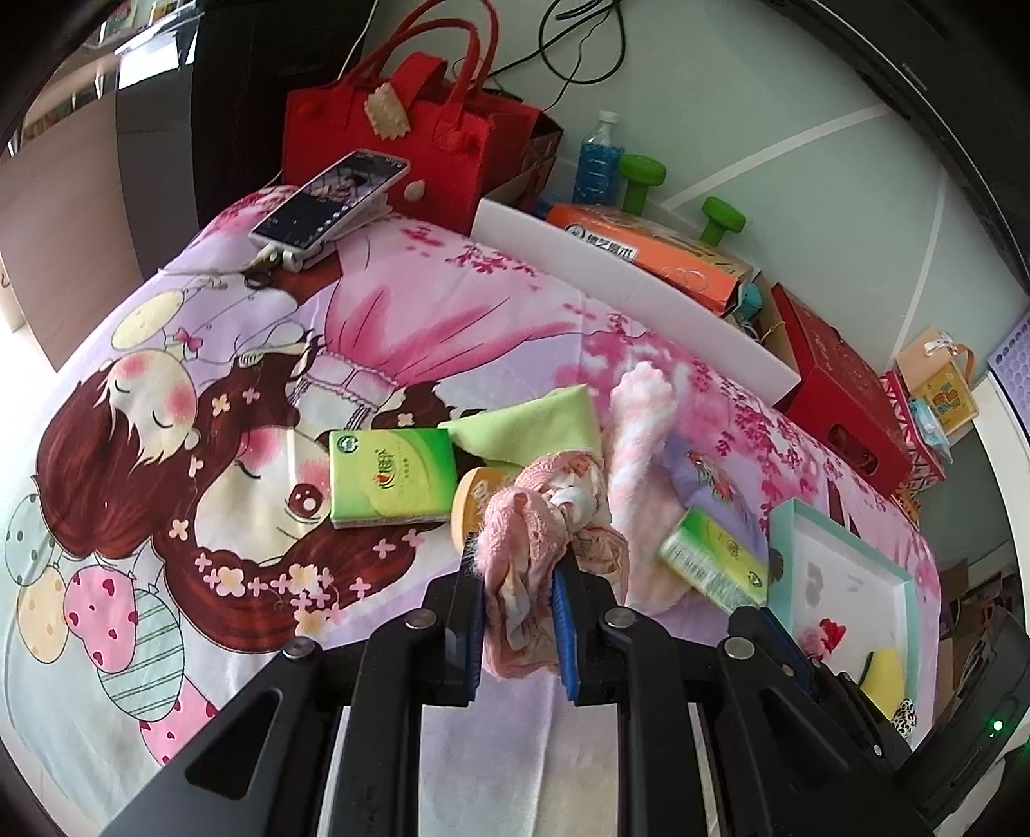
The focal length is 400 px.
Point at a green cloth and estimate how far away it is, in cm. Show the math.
Pixel: (509, 437)
Opposite edges: (458, 446), (597, 421)
Span in pixels = sqrt((597 - 458)^2 + (446 - 421)^2) = 141 px
Real span: about 7.6 cm
Depth = focal length * real span / span in pixels = 400 * 7.6 / 141 = 21.6 cm
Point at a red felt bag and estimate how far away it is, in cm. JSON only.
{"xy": [463, 149], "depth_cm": 30.8}
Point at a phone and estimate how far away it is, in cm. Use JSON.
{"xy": [352, 187], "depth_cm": 28.9}
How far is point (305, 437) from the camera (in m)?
0.202
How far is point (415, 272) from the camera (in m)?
0.304
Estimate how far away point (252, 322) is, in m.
0.221
